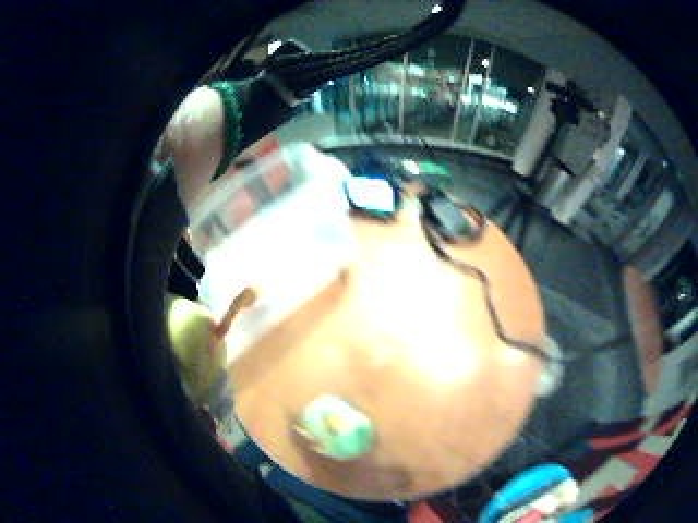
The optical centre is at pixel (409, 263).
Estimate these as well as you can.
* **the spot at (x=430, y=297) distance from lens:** 31 centimeters
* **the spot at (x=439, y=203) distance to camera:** 38 centimeters
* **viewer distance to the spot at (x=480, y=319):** 29 centimeters
